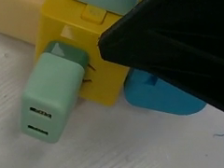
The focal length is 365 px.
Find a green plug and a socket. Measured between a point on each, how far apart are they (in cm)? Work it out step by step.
Green plug: pixel (51, 97), depth ≈ 18.8 cm
Socket: pixel (68, 30), depth ≈ 20.2 cm
Offset across the image ≈ 3.9 cm
Depth offset = 20.2 − 18.8 = 1.4 cm
Total distance = √(offset across the image² + depth offset²) = √(3.9² + 1.4²) = 4.1 cm
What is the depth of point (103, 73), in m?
0.221
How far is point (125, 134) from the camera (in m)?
0.285
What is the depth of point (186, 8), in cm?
14.3
